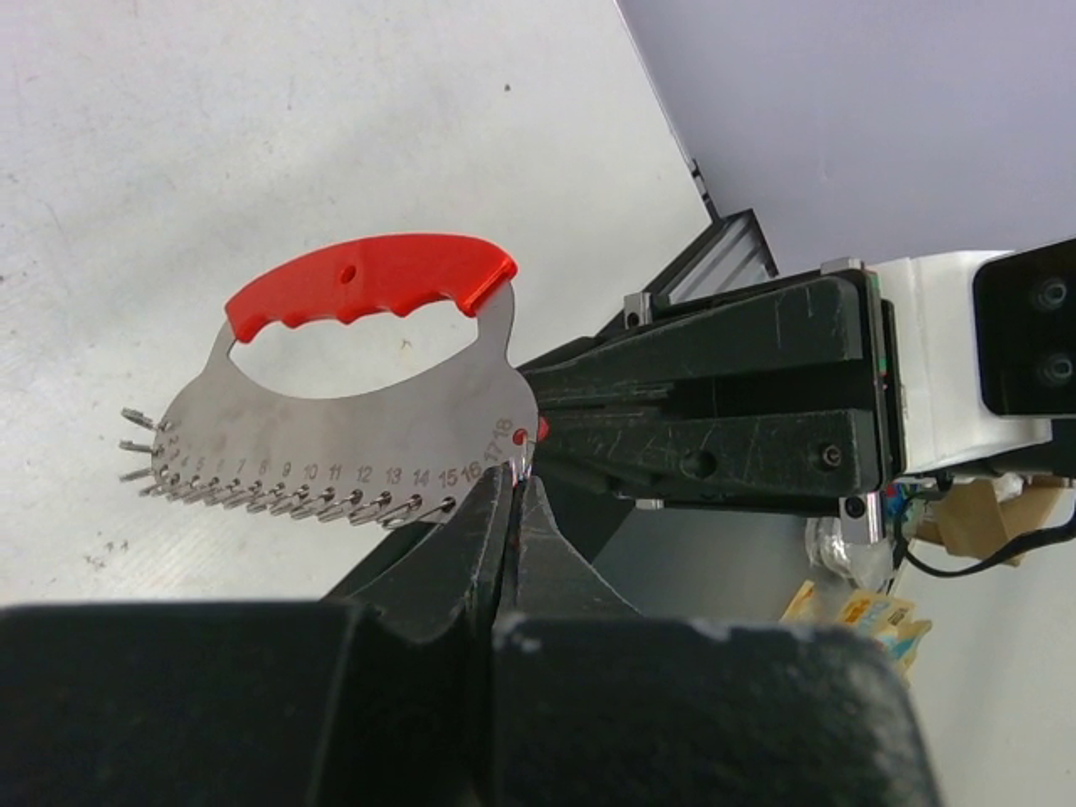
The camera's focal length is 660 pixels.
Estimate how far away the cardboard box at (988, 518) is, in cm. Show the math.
Physical size: about 16.9 cm
Endpoints: (921, 522), (1047, 516)
Size in pixels = sqrt((1047 - 921)^2 + (522 - 516)^2) = 126 px
Depth = focal length * physical size / size in pixels = 660 * 16.9 / 126 = 88.5 cm
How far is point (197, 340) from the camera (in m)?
0.421
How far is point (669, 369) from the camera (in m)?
0.191
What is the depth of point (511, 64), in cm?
58.6
